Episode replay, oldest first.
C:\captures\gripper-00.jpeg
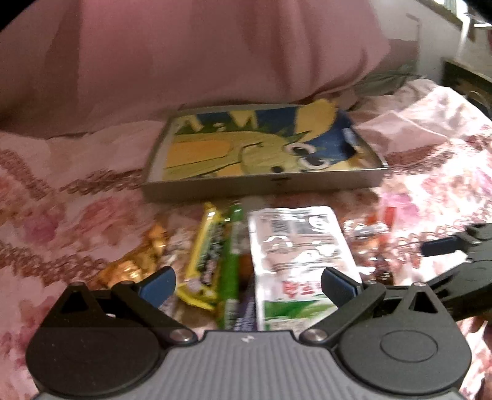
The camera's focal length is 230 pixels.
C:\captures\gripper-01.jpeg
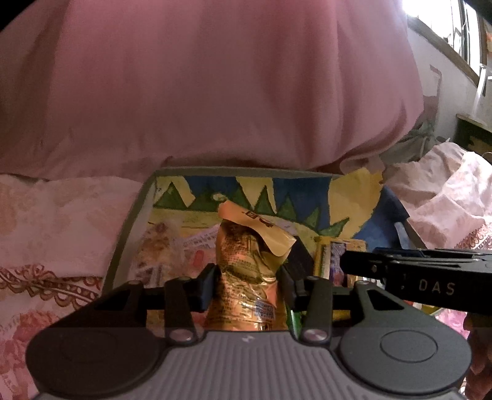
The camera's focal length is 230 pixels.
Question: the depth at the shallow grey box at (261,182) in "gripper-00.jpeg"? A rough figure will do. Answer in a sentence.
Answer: It's 29 centimeters away.

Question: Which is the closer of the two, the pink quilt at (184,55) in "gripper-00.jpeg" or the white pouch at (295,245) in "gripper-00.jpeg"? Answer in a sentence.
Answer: The closer one is the white pouch.

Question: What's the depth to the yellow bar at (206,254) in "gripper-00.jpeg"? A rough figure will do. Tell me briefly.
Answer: Looks like 21 centimeters.

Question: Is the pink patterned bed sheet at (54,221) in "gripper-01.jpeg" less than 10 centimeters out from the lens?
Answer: no

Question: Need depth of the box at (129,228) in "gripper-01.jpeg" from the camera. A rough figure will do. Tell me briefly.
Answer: Roughly 22 centimeters from the viewpoint.

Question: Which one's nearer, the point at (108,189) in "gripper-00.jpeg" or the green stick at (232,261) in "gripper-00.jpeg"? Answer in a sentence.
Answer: Pretty sure it's the green stick at (232,261) in "gripper-00.jpeg".

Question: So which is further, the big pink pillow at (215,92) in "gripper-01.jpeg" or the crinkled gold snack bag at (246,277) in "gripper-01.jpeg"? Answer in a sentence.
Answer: It's the big pink pillow.

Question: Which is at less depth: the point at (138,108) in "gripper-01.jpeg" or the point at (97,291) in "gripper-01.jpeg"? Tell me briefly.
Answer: The point at (97,291) in "gripper-01.jpeg", by the look of it.

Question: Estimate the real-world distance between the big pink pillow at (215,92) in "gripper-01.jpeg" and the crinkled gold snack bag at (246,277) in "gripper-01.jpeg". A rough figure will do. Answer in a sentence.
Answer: My estimate is 40 centimeters.

